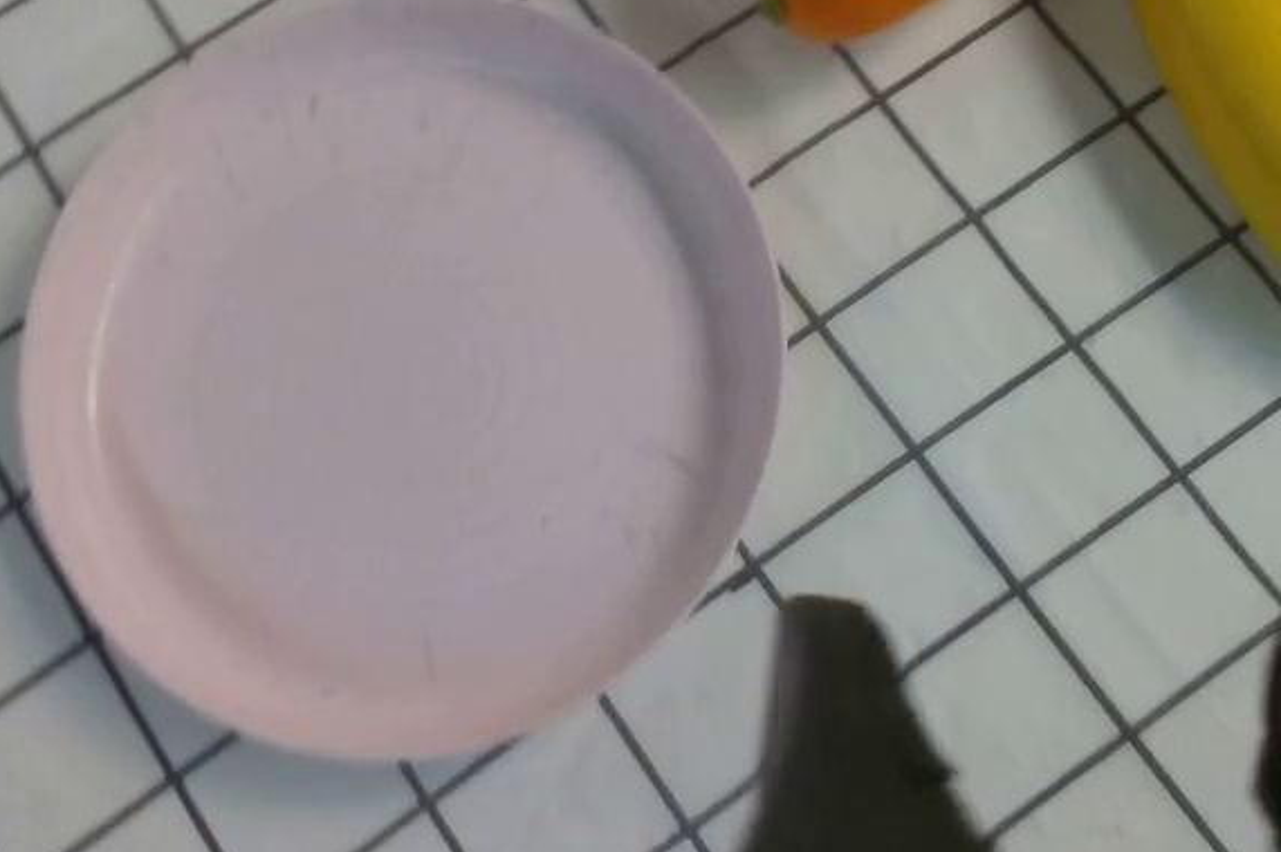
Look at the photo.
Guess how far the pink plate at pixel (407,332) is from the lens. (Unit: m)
0.351 metres.
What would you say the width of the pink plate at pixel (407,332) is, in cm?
18.7 centimetres.
